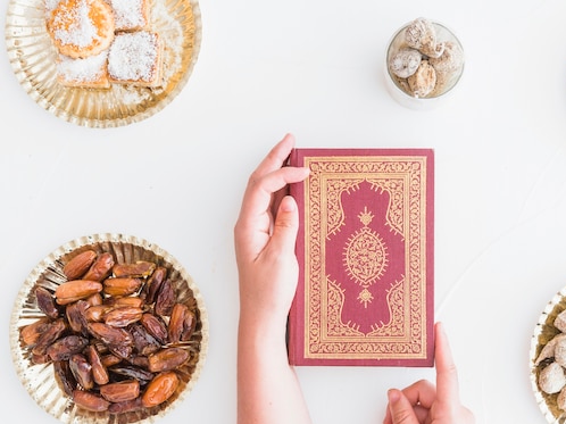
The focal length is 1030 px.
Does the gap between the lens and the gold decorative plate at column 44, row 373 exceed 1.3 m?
no

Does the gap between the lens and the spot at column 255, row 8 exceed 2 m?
no

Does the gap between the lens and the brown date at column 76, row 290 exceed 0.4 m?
yes

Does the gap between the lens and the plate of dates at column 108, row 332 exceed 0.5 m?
yes

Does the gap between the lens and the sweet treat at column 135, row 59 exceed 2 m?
no

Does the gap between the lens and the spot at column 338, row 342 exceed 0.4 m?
yes

